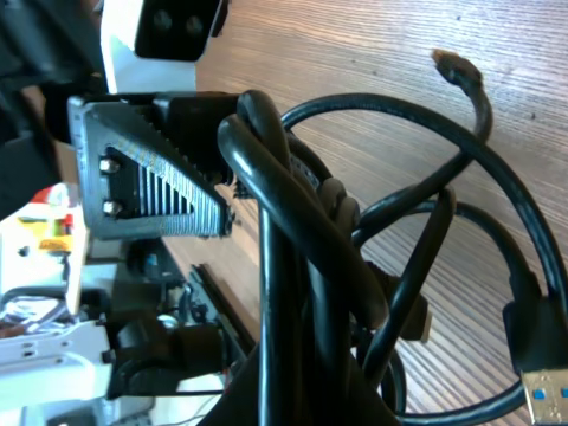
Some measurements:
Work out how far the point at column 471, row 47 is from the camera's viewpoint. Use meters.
0.268 meters
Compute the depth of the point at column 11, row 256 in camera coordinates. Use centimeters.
224.8 centimeters
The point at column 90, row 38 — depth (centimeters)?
23.7 centimeters
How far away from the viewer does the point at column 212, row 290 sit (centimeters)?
55.1 centimeters
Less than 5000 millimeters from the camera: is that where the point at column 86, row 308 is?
yep
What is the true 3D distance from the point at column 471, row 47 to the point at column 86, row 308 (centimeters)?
249.0 centimeters
